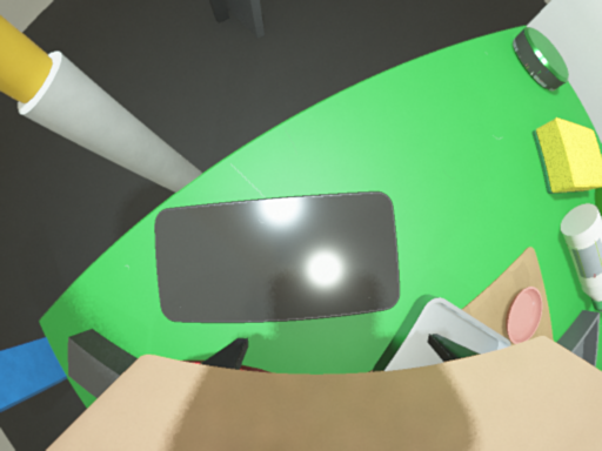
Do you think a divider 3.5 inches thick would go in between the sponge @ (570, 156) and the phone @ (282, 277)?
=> yes
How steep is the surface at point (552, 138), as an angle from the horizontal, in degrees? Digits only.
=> 90
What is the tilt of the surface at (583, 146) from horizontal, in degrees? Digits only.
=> 0
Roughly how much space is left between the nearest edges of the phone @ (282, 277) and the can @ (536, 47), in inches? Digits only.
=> 10.6
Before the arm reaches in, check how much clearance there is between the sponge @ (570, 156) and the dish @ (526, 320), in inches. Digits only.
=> 3.8
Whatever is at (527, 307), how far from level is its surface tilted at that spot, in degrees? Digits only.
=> 2
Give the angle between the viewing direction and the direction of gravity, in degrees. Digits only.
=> 5
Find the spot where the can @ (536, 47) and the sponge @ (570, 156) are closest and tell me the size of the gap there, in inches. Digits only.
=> 2.5
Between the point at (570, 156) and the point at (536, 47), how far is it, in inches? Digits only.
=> 5.7
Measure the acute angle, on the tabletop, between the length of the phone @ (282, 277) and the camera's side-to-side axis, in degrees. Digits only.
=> 4
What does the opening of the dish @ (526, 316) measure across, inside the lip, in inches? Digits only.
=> 1.8
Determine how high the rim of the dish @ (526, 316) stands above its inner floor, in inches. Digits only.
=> 0.3
